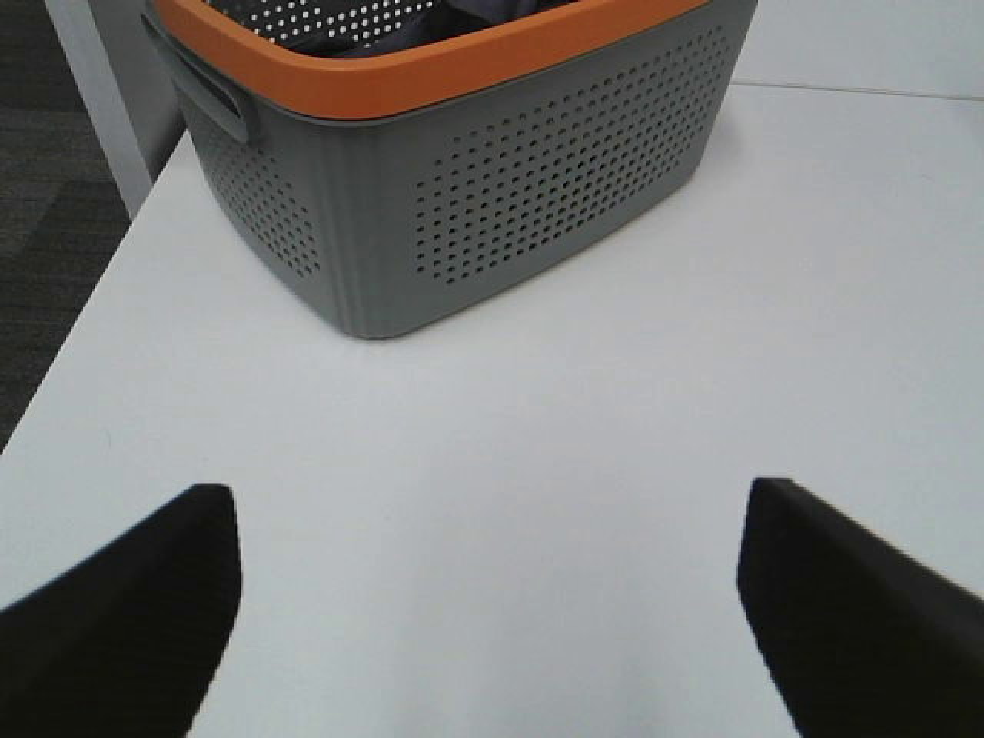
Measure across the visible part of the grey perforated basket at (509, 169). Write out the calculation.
Actual size ≈ 35.1 cm
Edge pixels: (203, 169), (695, 169)
Size in the image = 695 - 203 = 492 px
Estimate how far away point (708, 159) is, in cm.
62.1
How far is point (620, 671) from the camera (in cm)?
34.8
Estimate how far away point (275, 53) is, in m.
0.32
